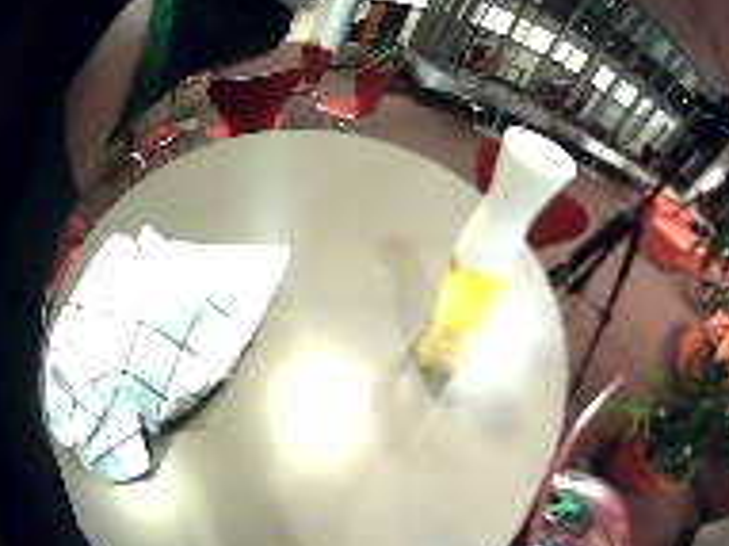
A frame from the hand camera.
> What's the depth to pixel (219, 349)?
roughly 32 centimetres
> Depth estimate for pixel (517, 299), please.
roughly 42 centimetres
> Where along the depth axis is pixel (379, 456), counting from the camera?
roughly 26 centimetres
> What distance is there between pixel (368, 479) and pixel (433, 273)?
roughly 29 centimetres
